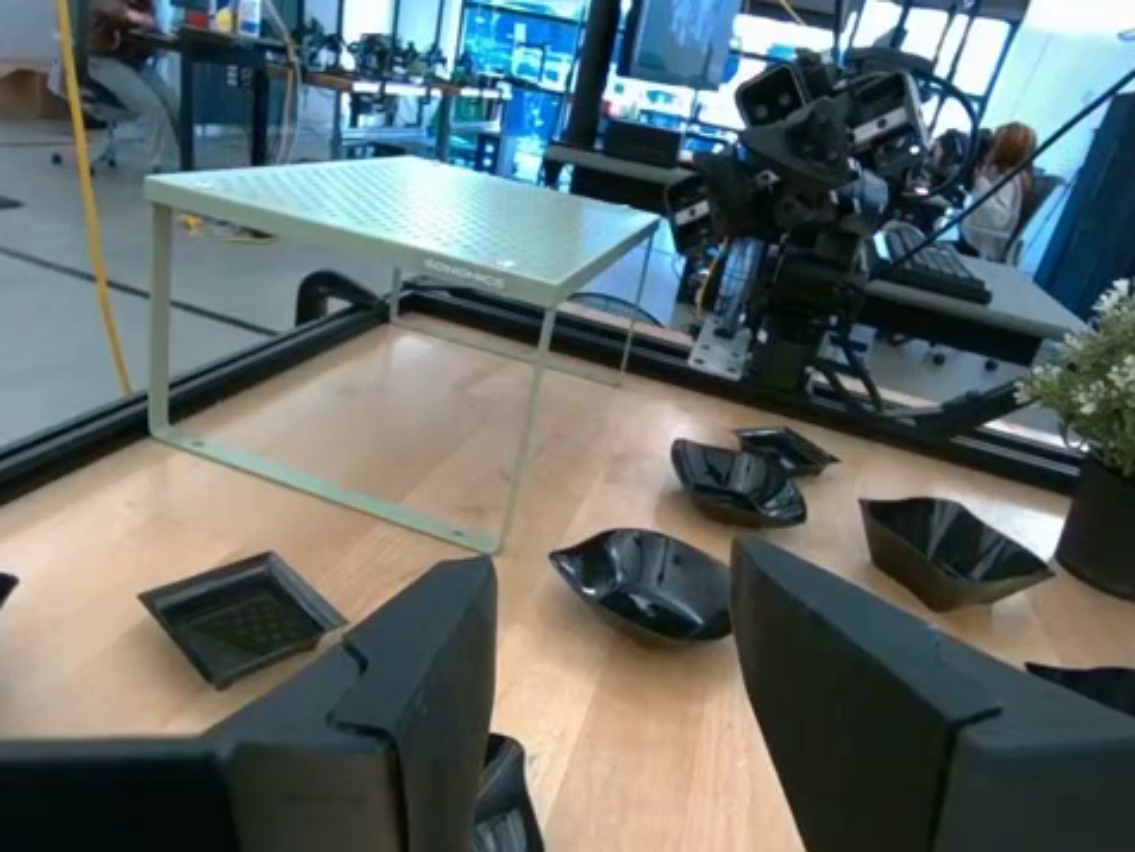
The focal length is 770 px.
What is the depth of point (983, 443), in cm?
67.0
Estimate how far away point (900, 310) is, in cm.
102.9
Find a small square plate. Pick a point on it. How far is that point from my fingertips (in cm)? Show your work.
Where the fingertips would meet: pixel (605, 566), depth ~ 11.0 cm
Small square plate: pixel (246, 615), depth ~ 32.6 cm
Ahead = object depth - fingertip depth = 32.6 - 11.0 = 21.6 cm
Right of the fingertips ~ -13.2 cm
Down from the fingertips ~ 5.9 cm
Total distance = sqrt(ahead**2 + right**2 + down**2) = sqrt(21.6**2 + (-13.2)**2 + 5.9**2) = 26.0 cm
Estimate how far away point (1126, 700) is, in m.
0.348
